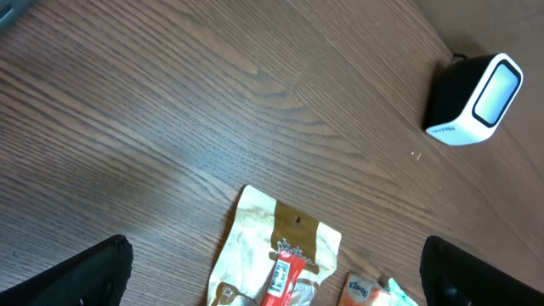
axial distance tip to the beige snack bag near <273, 229>: 15 centimeters
